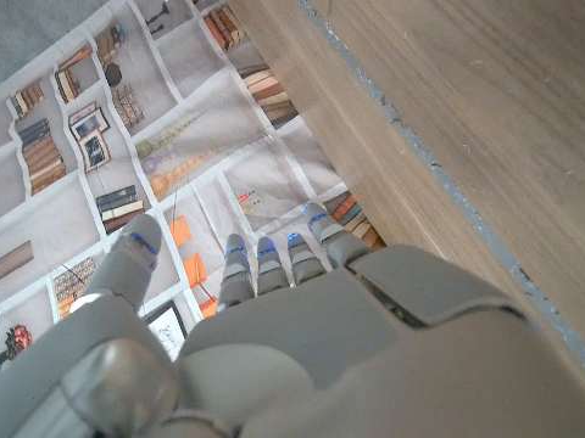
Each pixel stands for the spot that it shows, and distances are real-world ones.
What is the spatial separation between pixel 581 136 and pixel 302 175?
1.451 feet

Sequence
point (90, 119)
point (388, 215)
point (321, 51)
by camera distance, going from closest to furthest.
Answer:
point (321, 51) < point (388, 215) < point (90, 119)

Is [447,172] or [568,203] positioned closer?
[568,203]

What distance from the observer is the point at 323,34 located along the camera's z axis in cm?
35.0

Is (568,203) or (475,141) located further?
(475,141)

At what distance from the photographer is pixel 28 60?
0.772 m

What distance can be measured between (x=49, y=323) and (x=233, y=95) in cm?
62.7

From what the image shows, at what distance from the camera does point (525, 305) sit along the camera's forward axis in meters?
0.269

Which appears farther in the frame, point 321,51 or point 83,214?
point 83,214

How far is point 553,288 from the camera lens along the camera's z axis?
9.12 inches

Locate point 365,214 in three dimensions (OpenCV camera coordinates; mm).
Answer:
(135, -7, 543)

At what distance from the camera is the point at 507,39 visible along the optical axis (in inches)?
6.74

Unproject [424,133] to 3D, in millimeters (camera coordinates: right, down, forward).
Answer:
(122, -73, 273)

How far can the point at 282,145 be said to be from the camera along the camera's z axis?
0.596m

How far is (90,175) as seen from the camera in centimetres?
62.6

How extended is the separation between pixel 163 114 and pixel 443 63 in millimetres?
637

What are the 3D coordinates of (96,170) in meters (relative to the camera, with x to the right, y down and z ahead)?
(-0.487, -0.110, 0.629)

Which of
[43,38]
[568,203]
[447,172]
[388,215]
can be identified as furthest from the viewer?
[43,38]

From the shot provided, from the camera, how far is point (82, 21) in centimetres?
77.7

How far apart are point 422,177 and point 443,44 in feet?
0.427

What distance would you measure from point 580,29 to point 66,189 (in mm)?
844

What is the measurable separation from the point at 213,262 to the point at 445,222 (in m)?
0.395

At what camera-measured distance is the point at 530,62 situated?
0.168 meters
